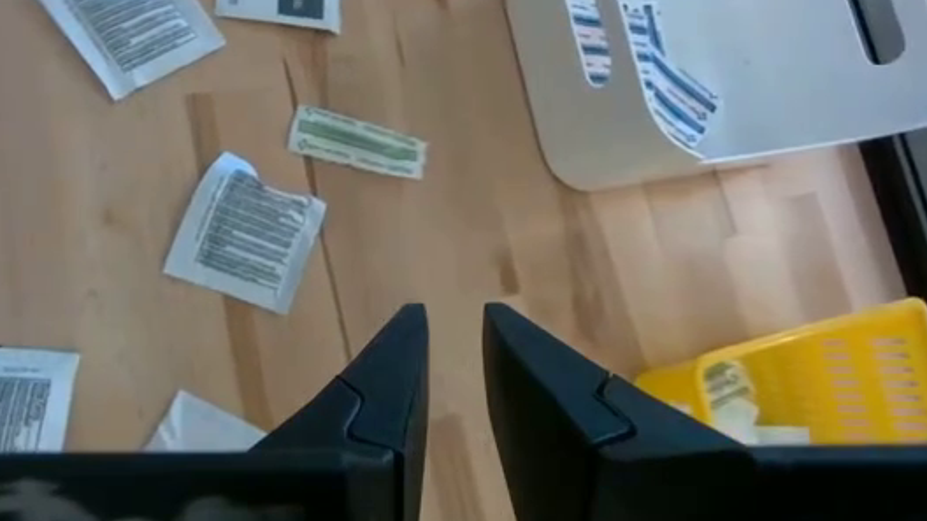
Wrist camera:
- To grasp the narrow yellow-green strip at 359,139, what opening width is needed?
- I'd say 2.1 cm.
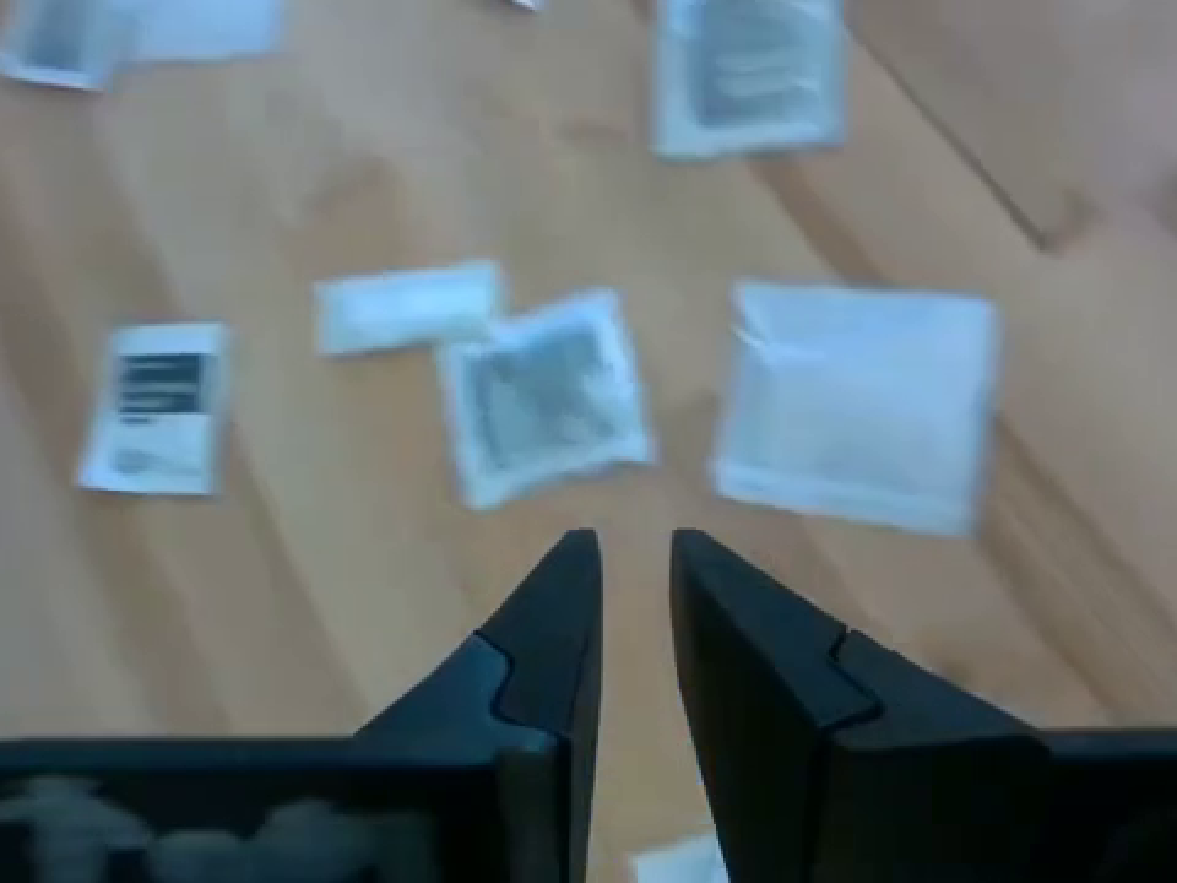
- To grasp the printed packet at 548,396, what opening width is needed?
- I'd say 5.8 cm.
